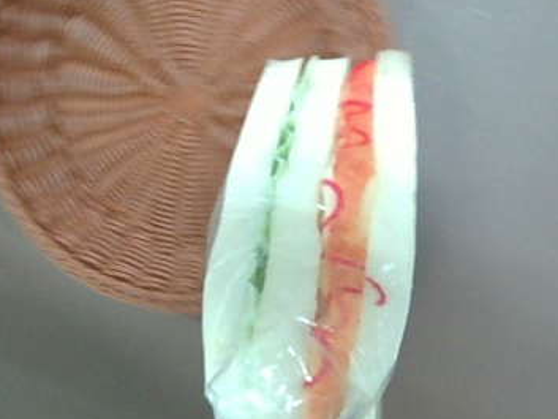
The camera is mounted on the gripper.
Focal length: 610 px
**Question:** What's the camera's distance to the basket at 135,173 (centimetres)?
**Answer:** 47.3

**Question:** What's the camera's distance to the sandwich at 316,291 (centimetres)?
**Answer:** 14.7

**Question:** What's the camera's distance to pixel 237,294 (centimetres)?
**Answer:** 15.1

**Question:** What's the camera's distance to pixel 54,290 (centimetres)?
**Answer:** 51.8

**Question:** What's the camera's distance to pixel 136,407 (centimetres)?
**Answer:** 52.3

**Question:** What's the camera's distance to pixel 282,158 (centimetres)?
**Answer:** 17.5

